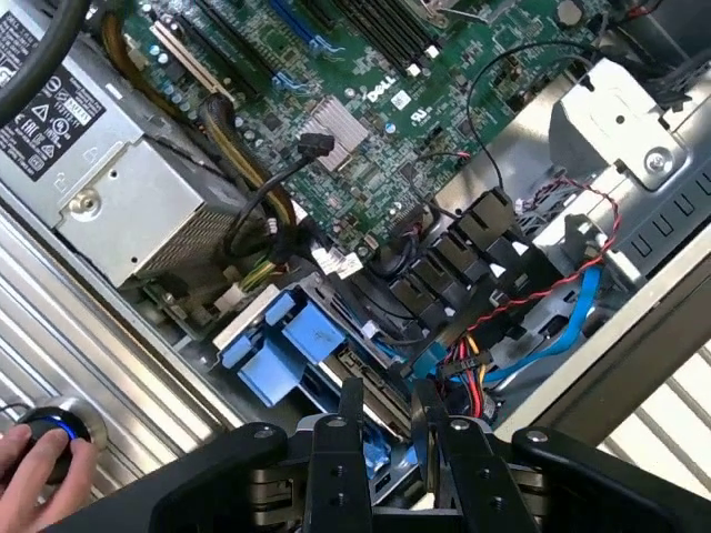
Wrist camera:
Does the spot at pixel <622, 248> appear closer to the camera than the spot at pixel <613, 23> in this picture?
=> yes
closer to camera: the spot at pixel <600, 458> or the spot at pixel <672, 332>?
=> the spot at pixel <600, 458>
Say which is more distant from the camera: the spot at pixel <461, 253> or the spot at pixel <163, 402>.
=> the spot at pixel <163, 402>
How far do you reckon the spot at pixel <672, 332> is from the spot at pixel <461, 253>?
=> 0.123 m
Estimate how far from the lens the spot at pixel <651, 74> is.
=> 0.361 m
What distance is there between the spot at pixel <651, 74> and the spot at pixel <622, 248>?
=> 0.183 m
